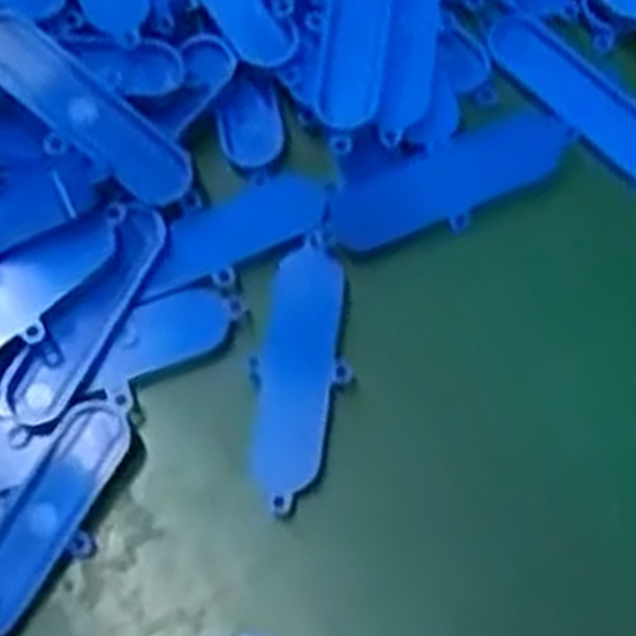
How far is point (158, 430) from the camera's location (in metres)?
0.295

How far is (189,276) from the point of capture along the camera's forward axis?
0.298 meters

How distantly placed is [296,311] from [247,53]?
2.35 inches

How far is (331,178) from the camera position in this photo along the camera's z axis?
0.302 meters

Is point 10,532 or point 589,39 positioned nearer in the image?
point 10,532

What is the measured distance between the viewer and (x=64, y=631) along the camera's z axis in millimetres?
278

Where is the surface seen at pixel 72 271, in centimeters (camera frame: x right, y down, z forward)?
(-5.1, -1.0, 29.0)

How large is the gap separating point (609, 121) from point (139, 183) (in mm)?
104

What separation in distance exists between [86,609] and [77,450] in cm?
3.3

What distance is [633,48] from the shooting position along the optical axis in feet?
1.042

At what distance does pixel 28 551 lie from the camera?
0.280 m

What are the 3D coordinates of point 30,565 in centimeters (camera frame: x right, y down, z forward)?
(-5.8, 5.0, 28.0)

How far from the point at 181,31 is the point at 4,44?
1.55 inches

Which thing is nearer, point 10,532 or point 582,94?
point 10,532

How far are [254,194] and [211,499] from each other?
6.7 cm

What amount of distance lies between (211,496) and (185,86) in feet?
0.297

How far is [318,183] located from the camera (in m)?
0.302

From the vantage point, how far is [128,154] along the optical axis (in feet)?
0.976

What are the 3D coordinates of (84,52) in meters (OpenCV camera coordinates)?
(-0.050, -0.057, 0.304)

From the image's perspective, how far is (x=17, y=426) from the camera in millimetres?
286
